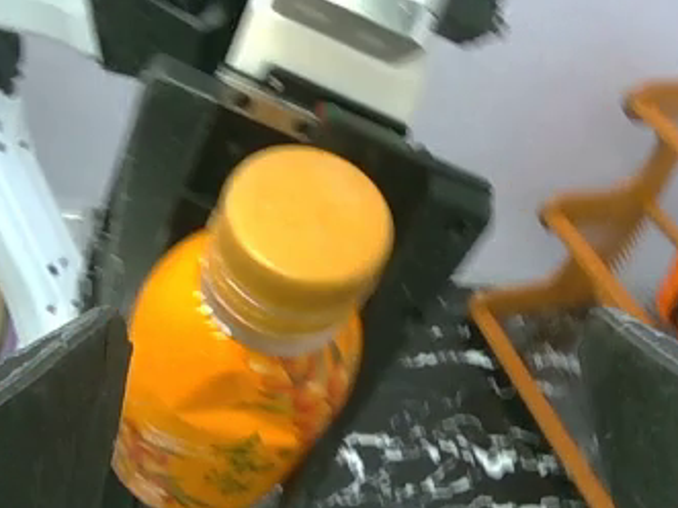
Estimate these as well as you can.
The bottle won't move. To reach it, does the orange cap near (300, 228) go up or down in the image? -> down
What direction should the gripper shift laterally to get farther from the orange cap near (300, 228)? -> right
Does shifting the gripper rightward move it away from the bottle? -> yep
